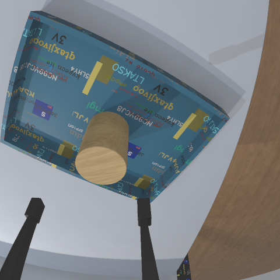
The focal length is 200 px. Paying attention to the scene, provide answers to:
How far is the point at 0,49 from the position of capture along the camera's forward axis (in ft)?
0.63

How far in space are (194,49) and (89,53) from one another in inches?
4.55

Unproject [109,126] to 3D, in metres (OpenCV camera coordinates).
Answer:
(-0.032, -0.014, 0.217)

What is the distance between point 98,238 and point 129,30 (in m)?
0.44

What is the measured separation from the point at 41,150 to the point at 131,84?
0.527 feet

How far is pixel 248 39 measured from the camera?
193 millimetres

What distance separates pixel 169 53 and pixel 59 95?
0.14 metres

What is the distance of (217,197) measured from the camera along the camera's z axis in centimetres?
156.3

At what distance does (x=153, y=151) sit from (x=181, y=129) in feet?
0.17

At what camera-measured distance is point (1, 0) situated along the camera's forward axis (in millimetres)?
157

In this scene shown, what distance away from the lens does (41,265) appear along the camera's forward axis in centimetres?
60.6

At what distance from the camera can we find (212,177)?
32.0 centimetres

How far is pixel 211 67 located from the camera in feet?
0.71

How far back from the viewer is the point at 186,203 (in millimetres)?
358

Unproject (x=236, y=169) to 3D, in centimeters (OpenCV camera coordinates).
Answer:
(71.8, 21.8, 138.1)

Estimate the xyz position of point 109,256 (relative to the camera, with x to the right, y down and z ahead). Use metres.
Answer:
(-0.083, 0.330, 0.505)

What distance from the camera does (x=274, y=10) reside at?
0.75 m
